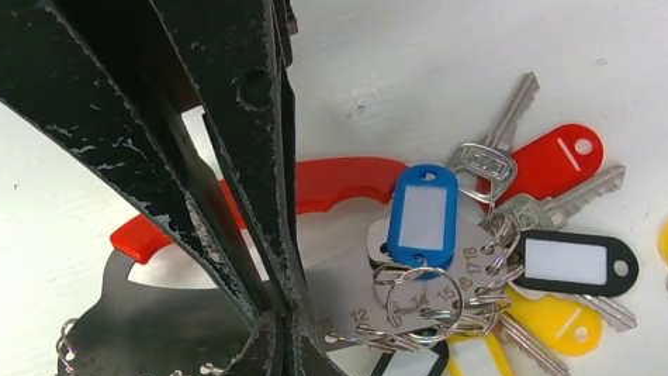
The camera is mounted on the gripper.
**To drag the red-tagged key @ 563,158 across to the yellow tag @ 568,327, does it go up or down in the image?
a. up
b. down**
b

**Holding the camera still, in which sideways direction must the red-tagged key @ 563,158 be moved to be centred in the image?
a. right
b. left**
b

**Quick one: in the image, is the red plastic handle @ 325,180 down or up from the yellow tag?
a. up
b. down**
a

